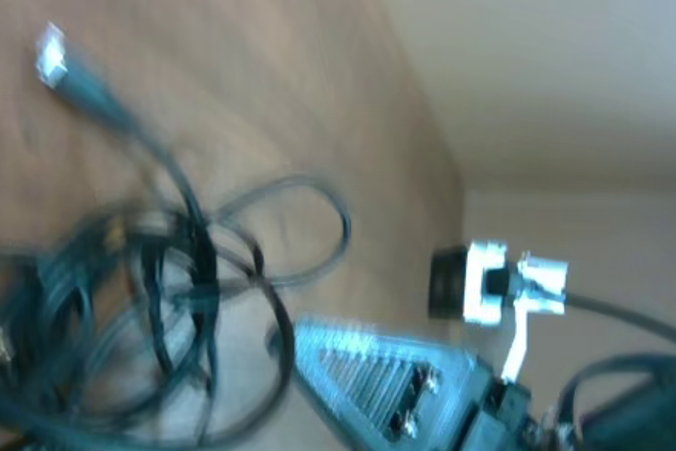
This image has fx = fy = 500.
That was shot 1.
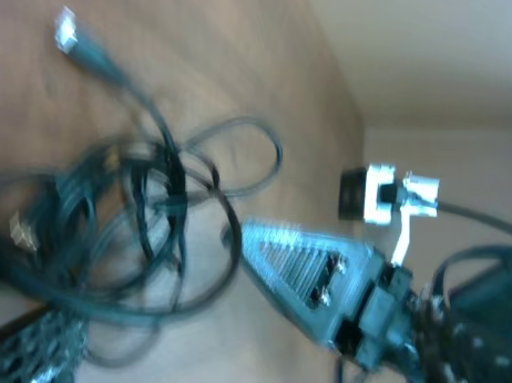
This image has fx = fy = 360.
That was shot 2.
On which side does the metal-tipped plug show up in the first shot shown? left
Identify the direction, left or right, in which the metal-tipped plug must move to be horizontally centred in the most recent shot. right
